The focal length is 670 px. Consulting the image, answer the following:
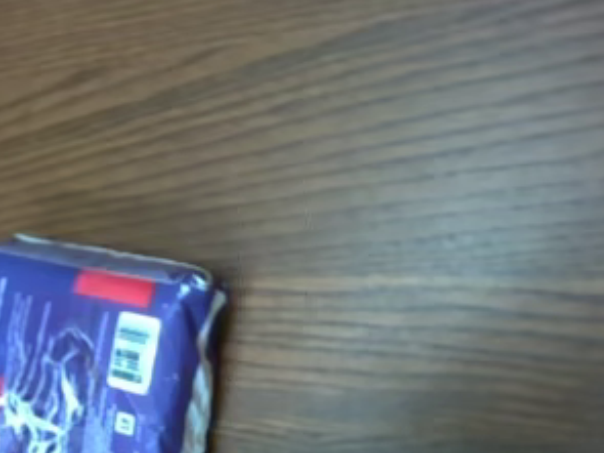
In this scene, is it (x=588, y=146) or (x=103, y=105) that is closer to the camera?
(x=588, y=146)

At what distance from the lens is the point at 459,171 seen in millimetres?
309

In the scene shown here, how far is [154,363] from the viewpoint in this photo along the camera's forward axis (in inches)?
10.78

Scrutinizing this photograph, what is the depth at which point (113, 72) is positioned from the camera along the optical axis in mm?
358

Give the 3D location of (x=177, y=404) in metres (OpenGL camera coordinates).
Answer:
(-0.054, -0.076, -0.276)

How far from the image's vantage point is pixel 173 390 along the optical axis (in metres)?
0.274

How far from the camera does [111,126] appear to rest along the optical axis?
355mm

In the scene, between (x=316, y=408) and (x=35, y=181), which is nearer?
(x=316, y=408)

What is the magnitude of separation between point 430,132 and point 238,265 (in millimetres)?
110

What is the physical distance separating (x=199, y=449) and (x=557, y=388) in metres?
0.159

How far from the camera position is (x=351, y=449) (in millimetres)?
306

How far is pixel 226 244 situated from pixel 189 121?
0.068 m

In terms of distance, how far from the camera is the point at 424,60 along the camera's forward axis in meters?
0.318

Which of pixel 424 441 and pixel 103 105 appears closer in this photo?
pixel 424 441

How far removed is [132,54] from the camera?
356 mm

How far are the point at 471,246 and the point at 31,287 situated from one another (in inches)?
7.88

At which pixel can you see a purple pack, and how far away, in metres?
(84,404), 0.277 metres

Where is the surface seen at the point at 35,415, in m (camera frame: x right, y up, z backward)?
(-0.119, -0.084, -0.282)
